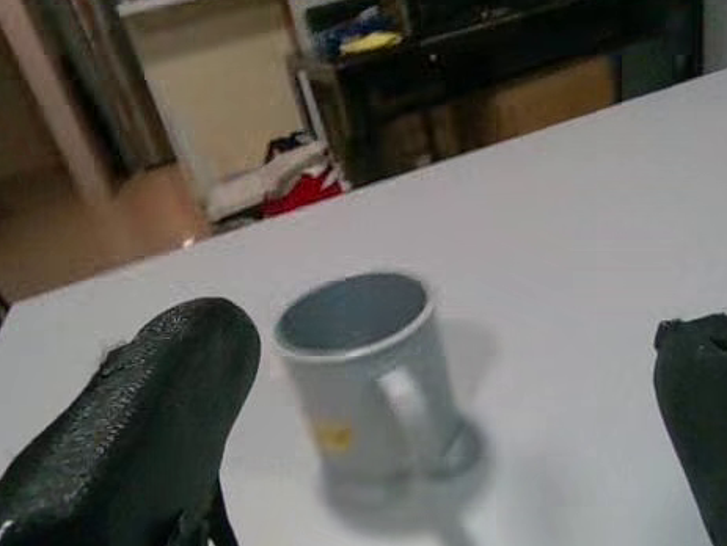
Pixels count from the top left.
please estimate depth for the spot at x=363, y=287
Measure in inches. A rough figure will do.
13 in

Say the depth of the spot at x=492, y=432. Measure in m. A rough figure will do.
0.33 m

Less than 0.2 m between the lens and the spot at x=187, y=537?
yes

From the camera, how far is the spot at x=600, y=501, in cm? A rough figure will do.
27 cm

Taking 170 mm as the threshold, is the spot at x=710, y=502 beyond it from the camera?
no

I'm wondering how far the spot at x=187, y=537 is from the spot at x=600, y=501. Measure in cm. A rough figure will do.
24 cm

